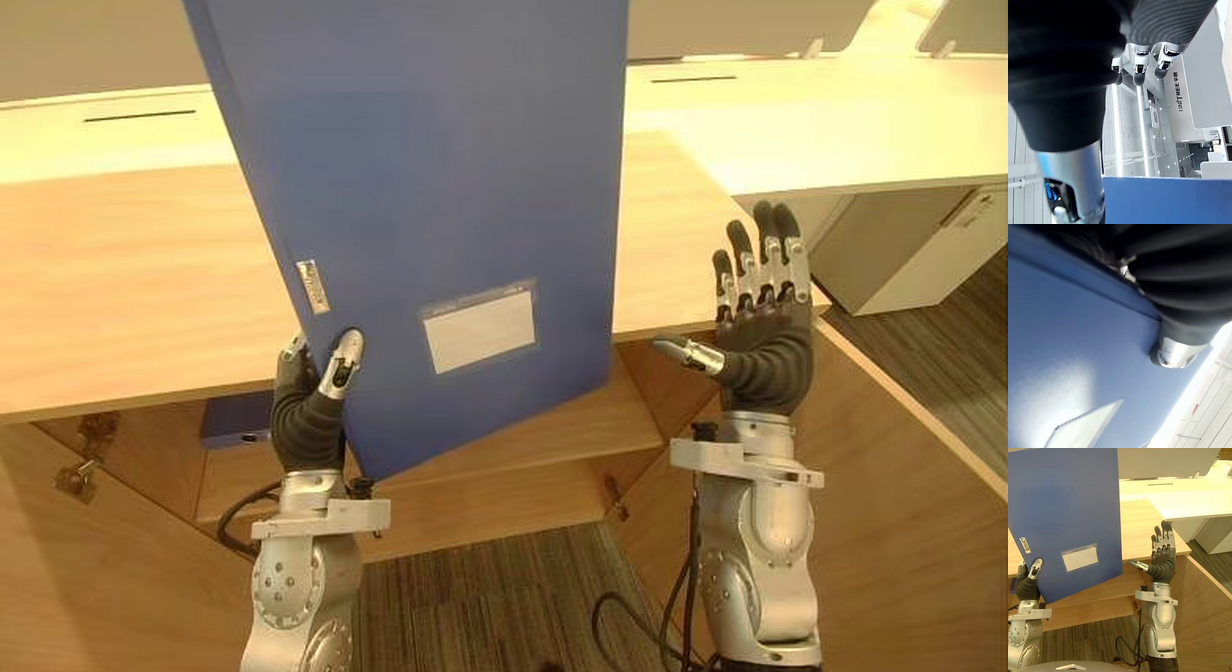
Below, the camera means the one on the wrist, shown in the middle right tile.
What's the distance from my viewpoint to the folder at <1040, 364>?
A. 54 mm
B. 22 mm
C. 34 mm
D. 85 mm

A

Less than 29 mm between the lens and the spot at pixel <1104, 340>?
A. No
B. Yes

A

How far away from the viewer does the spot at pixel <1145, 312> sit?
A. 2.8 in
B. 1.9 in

A

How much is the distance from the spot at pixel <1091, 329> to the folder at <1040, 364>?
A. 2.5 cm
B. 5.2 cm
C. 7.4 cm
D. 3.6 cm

A

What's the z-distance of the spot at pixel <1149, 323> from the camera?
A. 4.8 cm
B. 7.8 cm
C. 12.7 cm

B

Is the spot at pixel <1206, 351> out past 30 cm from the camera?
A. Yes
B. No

B

